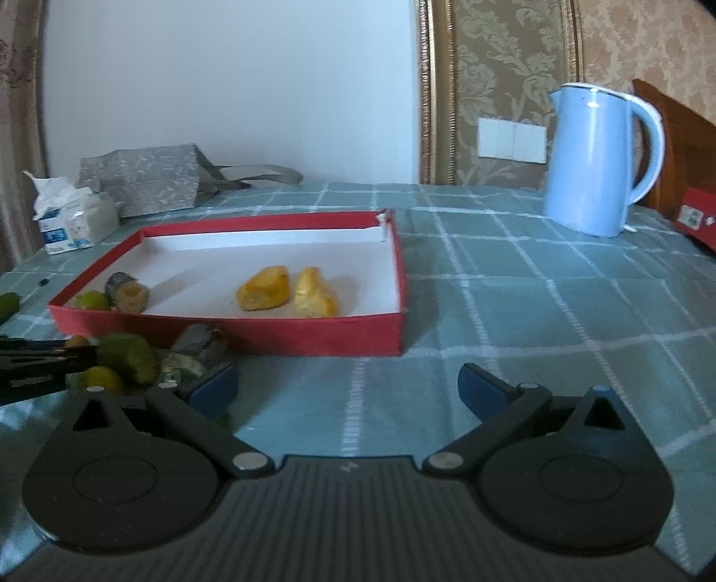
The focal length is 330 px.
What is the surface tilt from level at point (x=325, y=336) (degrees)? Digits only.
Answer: 85
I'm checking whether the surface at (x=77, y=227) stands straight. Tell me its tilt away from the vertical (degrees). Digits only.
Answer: 2
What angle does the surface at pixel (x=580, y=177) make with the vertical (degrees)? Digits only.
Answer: 10
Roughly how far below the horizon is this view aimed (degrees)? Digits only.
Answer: 31
